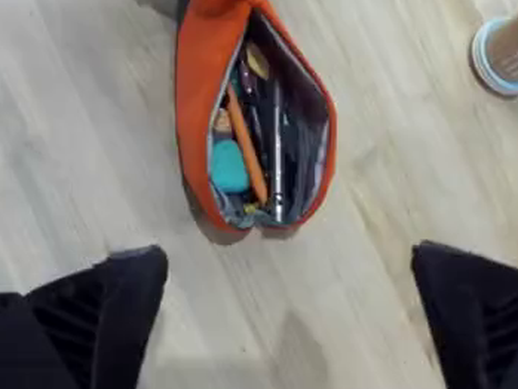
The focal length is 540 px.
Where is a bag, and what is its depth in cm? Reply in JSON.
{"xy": [254, 101], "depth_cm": 44.5}
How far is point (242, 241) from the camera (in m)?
0.463
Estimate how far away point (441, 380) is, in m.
0.497
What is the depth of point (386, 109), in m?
0.523
